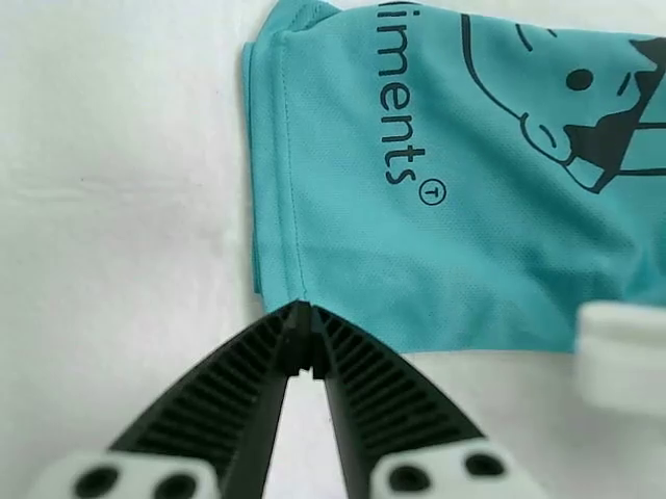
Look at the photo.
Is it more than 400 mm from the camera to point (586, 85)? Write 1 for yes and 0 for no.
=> 0
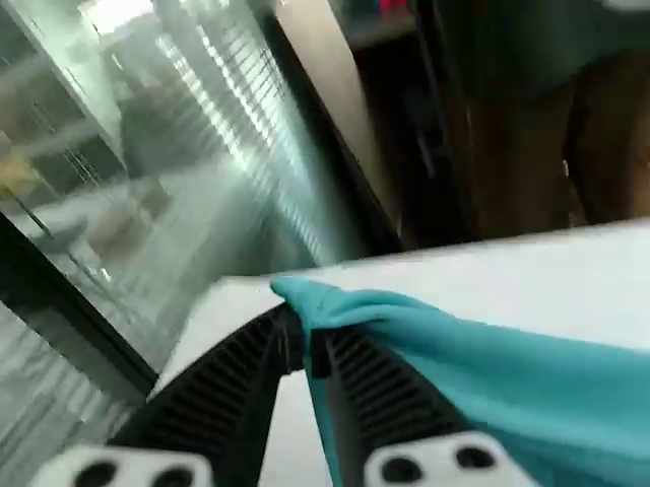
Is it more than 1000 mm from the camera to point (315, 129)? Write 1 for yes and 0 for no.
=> 1
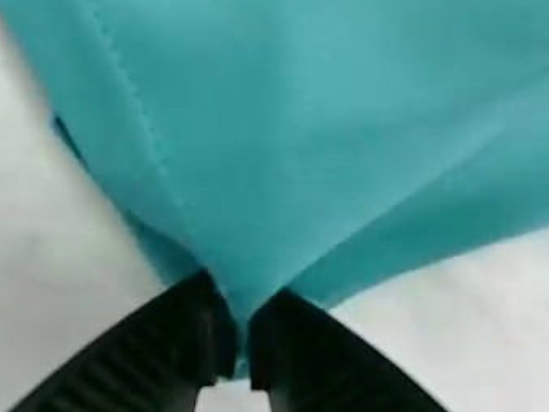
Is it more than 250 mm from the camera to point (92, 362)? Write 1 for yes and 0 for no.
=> 0
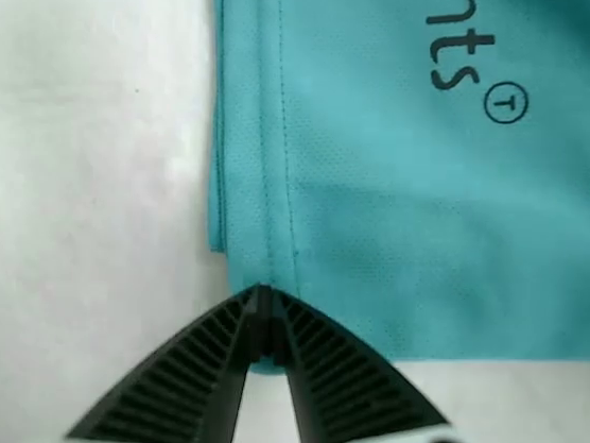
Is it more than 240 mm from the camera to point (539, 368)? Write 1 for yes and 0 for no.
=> 0
